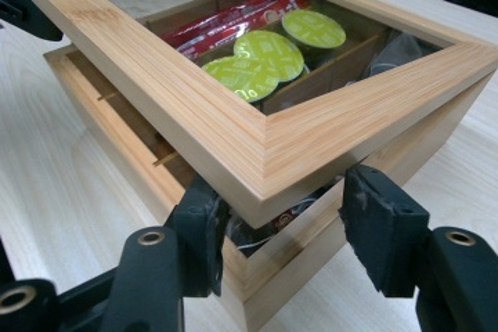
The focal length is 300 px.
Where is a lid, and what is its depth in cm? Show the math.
Location: (310, 26)
Edge pixels: (282, 18), (345, 39)
Size in the image = √((345 − 282)² + (39 − 18)²) = 66 px
Physical size ≈ 5.3 cm
Depth = focal length × physical size / size in the image = 300 × 5.3 / 66 = 24.1 cm
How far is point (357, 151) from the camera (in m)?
0.090
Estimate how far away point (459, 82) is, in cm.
14.4
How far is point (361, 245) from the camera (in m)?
0.083
